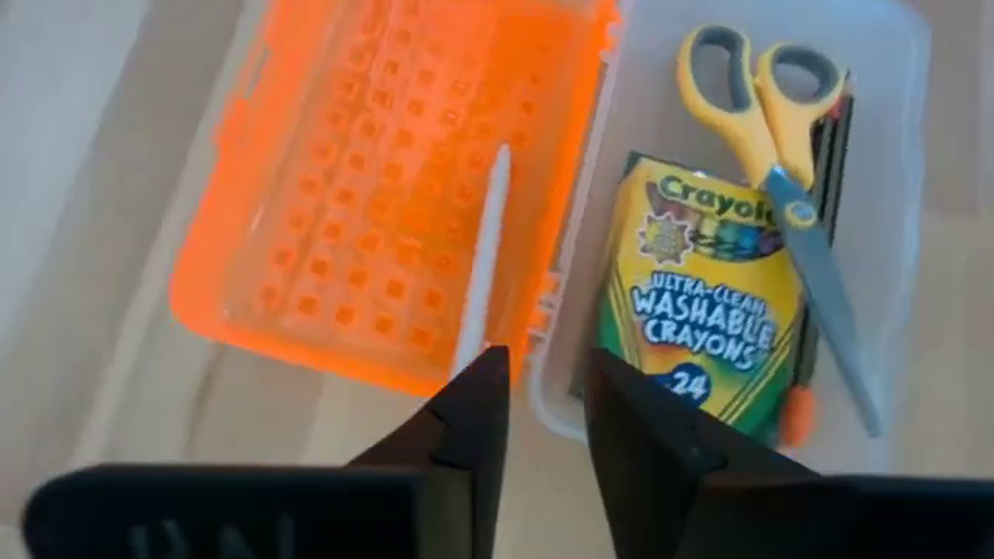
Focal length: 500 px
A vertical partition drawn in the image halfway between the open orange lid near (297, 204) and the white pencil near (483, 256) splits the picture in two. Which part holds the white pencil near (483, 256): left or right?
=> right
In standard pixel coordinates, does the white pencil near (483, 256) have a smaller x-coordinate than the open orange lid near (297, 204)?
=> no
